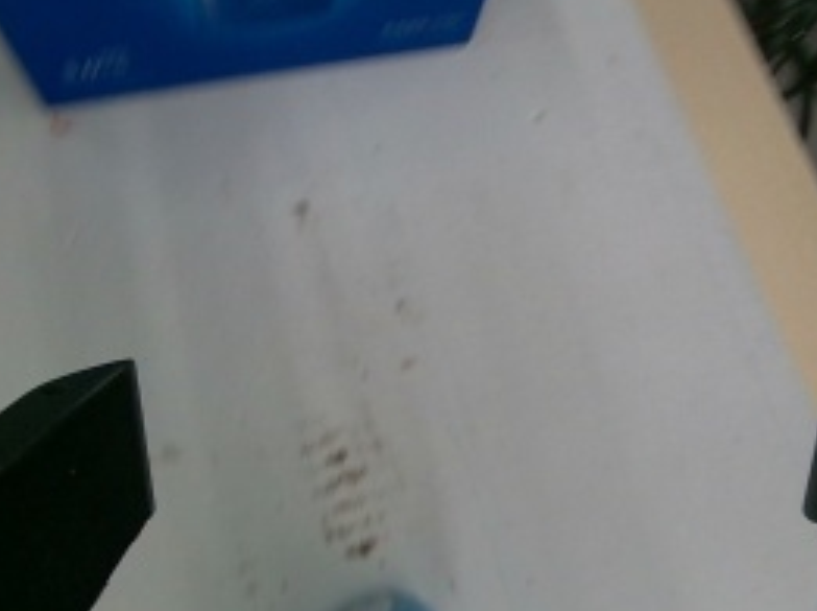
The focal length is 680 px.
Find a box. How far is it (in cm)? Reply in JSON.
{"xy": [111, 29], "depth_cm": 32.2}
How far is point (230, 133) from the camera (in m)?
0.38
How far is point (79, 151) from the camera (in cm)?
36.0
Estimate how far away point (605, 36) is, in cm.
43.2
